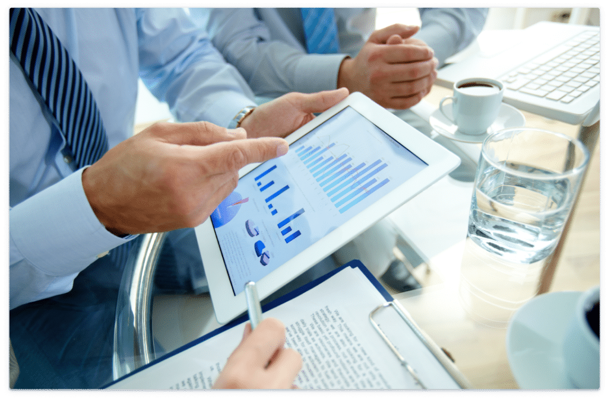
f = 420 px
**Estimate the distance between the camera and the tablet at (314, 198). Measure in cm.**
37.1 centimetres.

**Nearer to camera: the clipboard, or the navy striped tie at (59, 91)?**
The clipboard.

**how big is the tablet at (314, 198) lengthwise
Measure in cm.**
22.5 centimetres.

